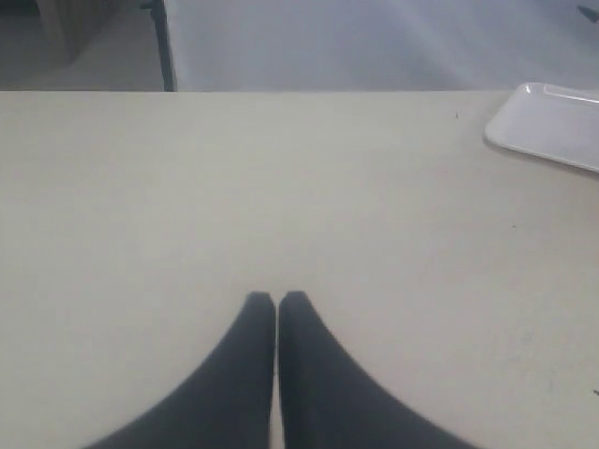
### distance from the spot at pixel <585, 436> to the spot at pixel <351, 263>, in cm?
17.7

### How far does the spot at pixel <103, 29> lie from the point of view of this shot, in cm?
280.6

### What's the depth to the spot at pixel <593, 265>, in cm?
40.6

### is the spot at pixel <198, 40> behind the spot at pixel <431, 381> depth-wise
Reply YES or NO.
YES

